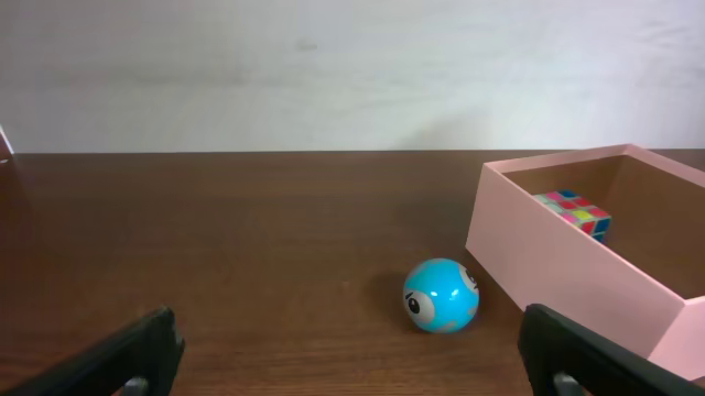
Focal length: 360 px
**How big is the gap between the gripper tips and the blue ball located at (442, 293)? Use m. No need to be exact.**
0.19 m

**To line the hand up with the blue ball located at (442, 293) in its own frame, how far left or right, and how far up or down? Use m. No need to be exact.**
0.07 m right; 0.11 m down

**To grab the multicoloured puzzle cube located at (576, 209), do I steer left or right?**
right

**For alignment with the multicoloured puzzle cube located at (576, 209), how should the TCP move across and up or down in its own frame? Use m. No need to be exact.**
0.22 m right; 0.09 m down

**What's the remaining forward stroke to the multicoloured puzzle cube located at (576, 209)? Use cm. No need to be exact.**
24 cm

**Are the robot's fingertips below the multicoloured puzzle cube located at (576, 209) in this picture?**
yes

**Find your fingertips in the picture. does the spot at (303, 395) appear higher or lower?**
lower

